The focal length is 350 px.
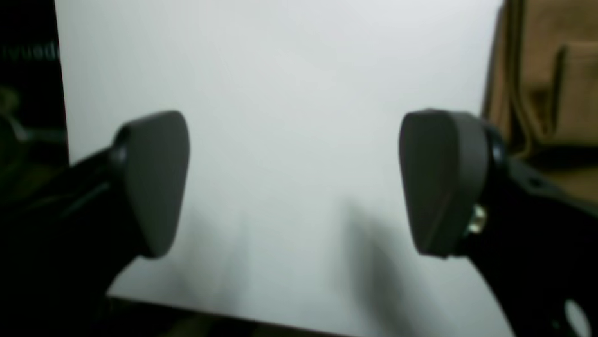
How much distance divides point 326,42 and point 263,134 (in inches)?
2.61

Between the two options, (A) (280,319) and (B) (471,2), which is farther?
(A) (280,319)

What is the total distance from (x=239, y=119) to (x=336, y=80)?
0.066m

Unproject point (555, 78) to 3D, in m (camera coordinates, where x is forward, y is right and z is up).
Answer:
(0.162, 0.122, 0.043)

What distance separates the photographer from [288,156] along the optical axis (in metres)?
0.215

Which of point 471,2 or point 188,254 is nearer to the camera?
point 471,2

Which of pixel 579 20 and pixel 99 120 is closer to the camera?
pixel 579 20

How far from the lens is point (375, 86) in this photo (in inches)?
7.57

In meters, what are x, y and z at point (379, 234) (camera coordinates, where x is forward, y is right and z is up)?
(0.210, 0.048, -0.039)

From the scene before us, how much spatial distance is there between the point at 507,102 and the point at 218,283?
0.211 m

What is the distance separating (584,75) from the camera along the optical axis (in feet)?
0.514

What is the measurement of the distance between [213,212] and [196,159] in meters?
0.038

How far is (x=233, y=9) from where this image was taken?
0.204m

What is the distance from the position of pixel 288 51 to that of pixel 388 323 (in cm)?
17.5

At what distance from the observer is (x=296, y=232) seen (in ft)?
0.737

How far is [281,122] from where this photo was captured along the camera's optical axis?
0.212 metres

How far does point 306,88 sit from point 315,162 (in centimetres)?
4.4

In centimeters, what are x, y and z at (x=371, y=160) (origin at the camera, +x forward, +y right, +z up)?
(20.2, 4.2, 0.5)

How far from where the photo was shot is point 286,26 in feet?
0.652

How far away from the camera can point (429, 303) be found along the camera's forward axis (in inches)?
8.22

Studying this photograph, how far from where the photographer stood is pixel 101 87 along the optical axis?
0.236 meters
